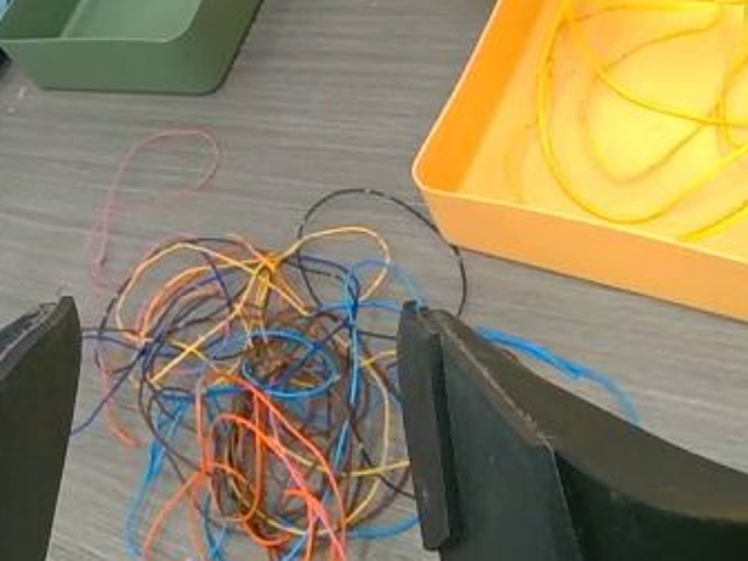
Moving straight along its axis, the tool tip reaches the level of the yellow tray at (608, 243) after 16 centimetres.
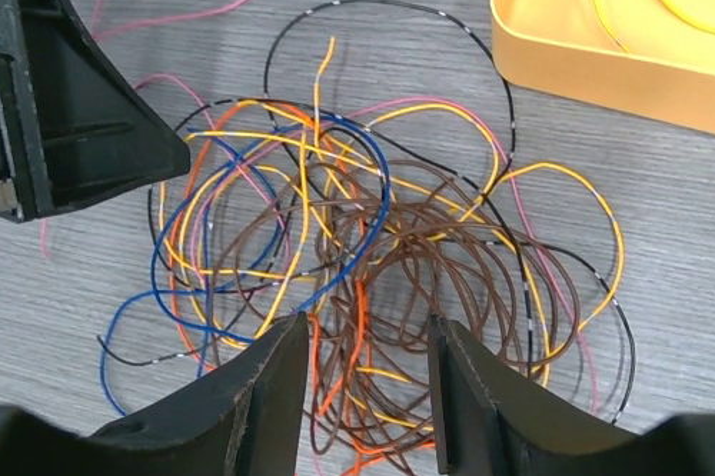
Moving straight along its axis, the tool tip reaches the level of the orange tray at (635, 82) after 9 centimetres.
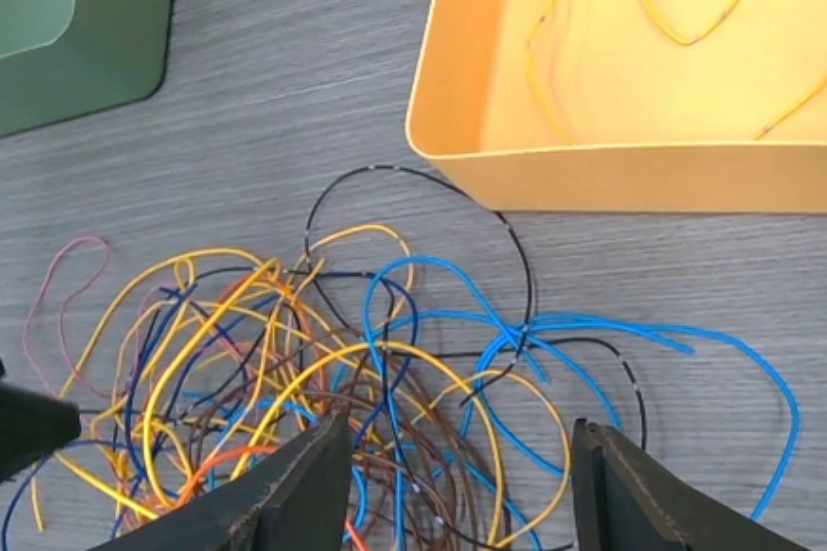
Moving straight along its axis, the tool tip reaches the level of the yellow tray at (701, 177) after 12 centimetres.
